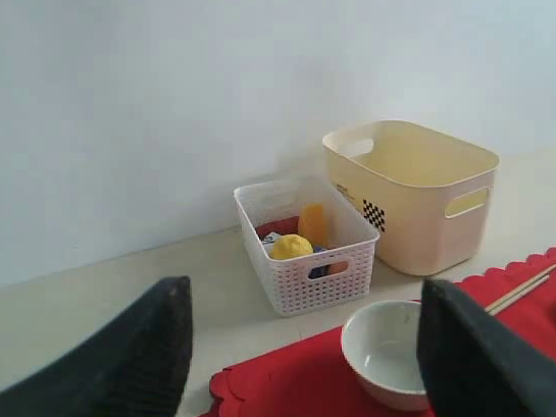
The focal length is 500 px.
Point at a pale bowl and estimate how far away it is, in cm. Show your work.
Location: (384, 350)
Edges: (378, 301), (387, 405)
Size in the image = √((387 − 378)² + (405 − 301)²) = 104 px
Physical size ≈ 11.1 cm
Depth = focal length × physical size ÷ size in the image = 500 × 11.1 ÷ 104 = 53.4 cm
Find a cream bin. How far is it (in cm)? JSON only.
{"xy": [418, 196], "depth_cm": 61.4}
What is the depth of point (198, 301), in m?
0.656
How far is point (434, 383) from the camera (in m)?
0.107
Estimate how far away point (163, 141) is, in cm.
71.0
